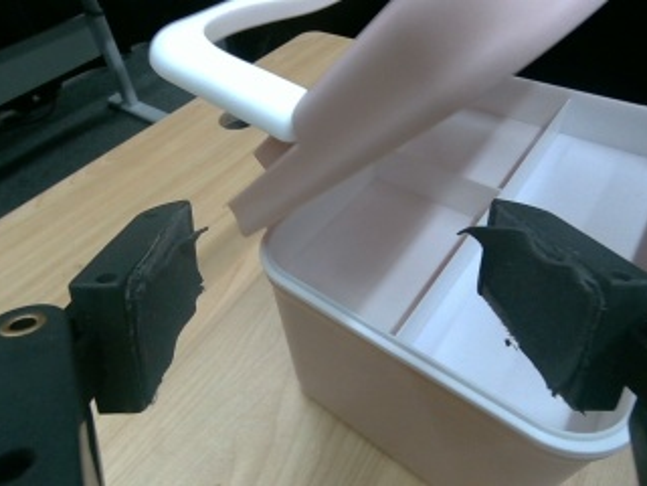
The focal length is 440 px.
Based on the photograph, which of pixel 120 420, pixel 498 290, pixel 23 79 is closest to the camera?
pixel 498 290

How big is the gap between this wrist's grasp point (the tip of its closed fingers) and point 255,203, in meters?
0.063

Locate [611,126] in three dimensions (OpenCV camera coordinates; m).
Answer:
(0.172, -0.069, 0.265)

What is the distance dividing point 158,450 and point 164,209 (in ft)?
0.756

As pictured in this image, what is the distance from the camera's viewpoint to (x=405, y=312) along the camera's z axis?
19.9 cm

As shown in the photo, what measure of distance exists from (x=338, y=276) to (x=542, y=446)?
0.360 feet

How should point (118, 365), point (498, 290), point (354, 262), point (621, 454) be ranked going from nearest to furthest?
point (118, 365)
point (498, 290)
point (354, 262)
point (621, 454)

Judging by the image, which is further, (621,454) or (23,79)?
(23,79)

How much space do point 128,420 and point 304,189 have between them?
22.8cm

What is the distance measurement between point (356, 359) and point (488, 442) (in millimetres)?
61

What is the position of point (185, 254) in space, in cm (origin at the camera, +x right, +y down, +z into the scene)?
(-3.1, 0.2, 9.7)

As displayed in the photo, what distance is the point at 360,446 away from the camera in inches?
10.46

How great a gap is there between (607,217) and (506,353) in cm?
10.9

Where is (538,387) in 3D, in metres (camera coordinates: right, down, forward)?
(0.085, 0.057, 0.174)

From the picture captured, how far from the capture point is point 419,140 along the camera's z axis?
0.294 meters

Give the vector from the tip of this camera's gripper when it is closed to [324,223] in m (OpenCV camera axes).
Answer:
(-0.001, -0.006, 0.130)

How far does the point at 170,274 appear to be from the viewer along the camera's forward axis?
8.8cm

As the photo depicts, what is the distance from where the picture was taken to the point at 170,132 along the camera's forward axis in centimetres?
51.6

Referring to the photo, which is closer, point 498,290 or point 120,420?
point 498,290

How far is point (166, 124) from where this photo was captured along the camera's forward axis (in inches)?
20.81

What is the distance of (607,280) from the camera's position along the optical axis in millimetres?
72

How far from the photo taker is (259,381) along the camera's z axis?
297 millimetres

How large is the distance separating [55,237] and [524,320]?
1.406 ft

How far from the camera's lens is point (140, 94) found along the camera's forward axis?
1.922m

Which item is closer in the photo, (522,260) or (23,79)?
(522,260)

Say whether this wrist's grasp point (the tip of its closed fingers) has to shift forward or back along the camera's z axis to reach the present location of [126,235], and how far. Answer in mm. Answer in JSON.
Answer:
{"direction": "back", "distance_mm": 21}

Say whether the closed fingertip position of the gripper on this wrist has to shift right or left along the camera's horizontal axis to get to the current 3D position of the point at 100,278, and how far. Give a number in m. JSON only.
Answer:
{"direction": "left", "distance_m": 0.039}
